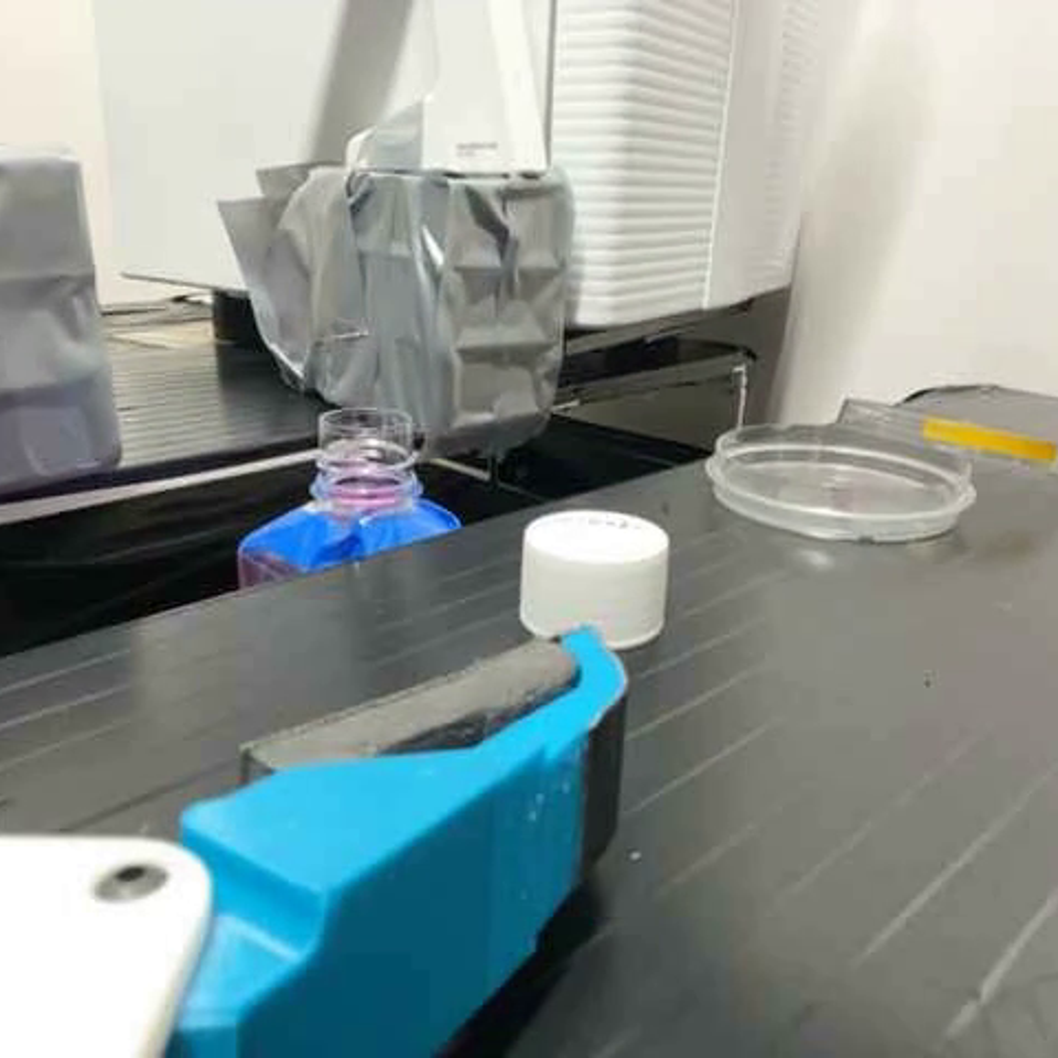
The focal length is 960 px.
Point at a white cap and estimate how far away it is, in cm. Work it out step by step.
Pixel: (594, 578)
Opposite edges: (521, 570), (665, 586)
Size in pixels = √((665 - 521)² + (586 - 570)²) = 145 px
True size ≈ 3.8 cm
Depth = focal length · true size / size in pixels = 960 · 3.8 / 145 = 25.2 cm
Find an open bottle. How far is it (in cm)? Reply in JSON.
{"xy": [355, 503], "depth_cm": 33.6}
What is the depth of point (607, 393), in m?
0.59
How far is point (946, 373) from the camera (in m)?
0.69
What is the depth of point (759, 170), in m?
0.61
